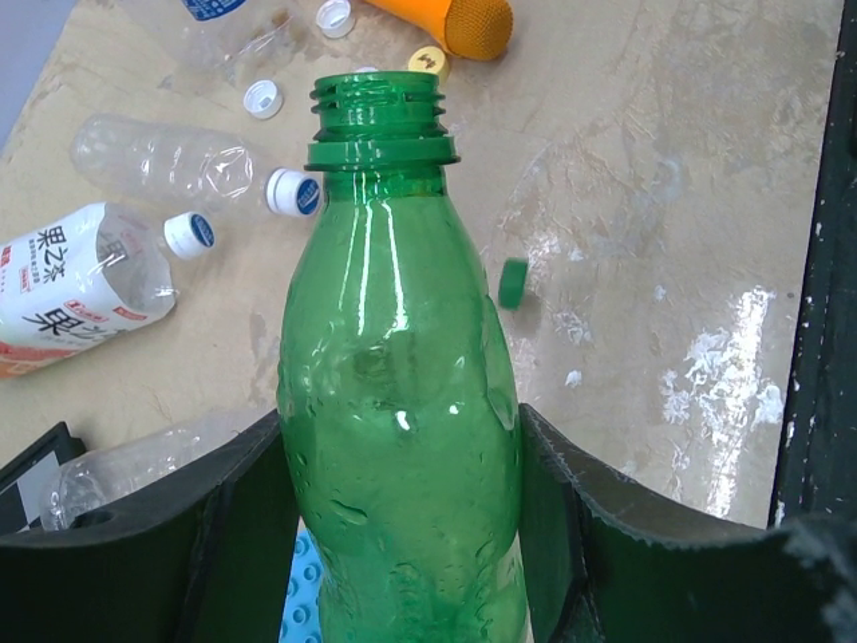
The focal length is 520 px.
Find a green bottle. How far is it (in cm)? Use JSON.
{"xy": [397, 401], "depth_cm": 9.9}
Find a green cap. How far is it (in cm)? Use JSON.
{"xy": [513, 280], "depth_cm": 31.3}
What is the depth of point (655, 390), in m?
0.288
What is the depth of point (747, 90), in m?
0.320
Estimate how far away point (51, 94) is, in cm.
52.3
